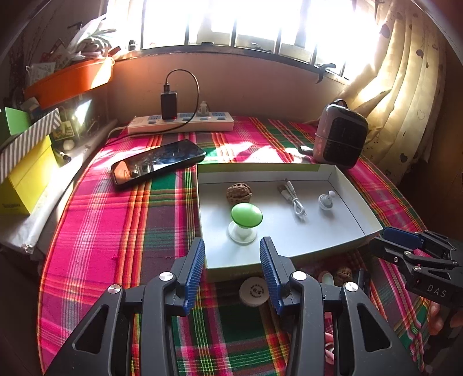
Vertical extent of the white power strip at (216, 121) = 2.9 centimetres
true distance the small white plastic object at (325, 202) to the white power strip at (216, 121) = 29.2 centimetres
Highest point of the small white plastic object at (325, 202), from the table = 3.1 centimetres
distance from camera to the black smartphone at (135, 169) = 25.0 centimetres
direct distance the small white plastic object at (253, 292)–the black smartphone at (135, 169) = 23.9 centimetres
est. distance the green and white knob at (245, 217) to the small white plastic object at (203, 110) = 32.9 centimetres
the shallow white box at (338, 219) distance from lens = 23.1 centimetres
